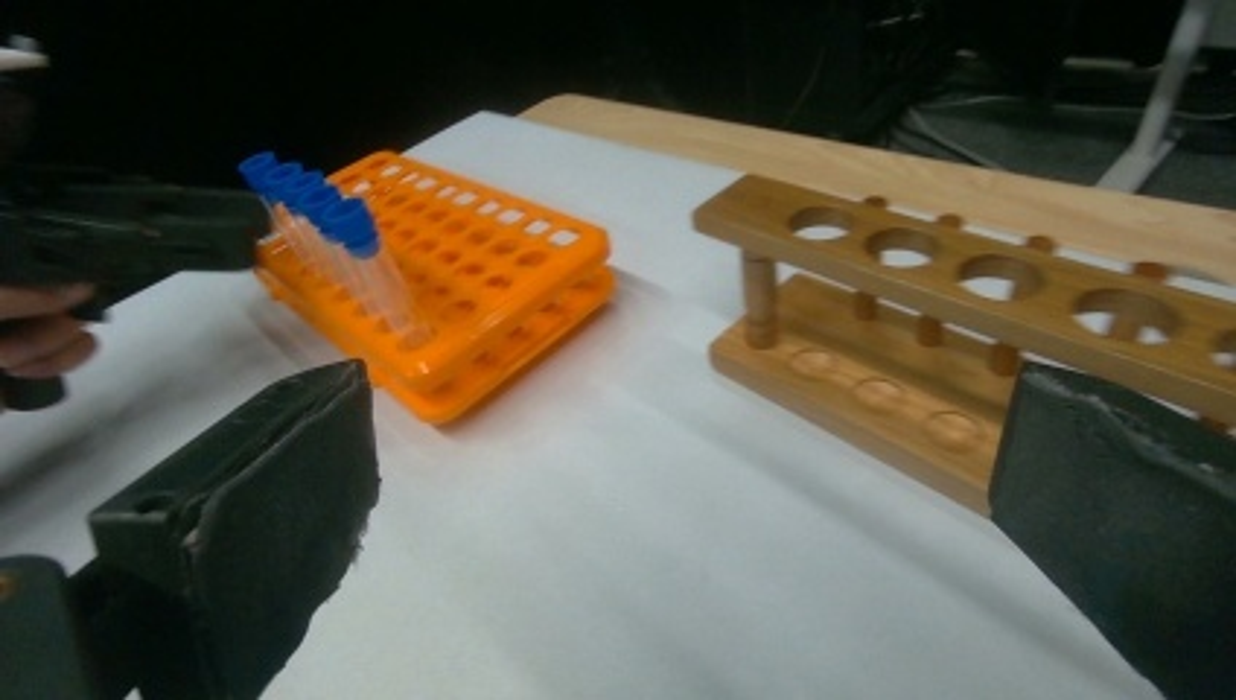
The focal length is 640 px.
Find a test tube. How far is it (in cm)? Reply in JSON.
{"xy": [345, 217], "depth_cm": 23.0}
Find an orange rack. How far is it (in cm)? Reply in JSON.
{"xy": [499, 261], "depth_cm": 31.5}
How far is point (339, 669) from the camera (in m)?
0.224
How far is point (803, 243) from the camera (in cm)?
21.2
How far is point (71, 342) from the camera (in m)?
0.304
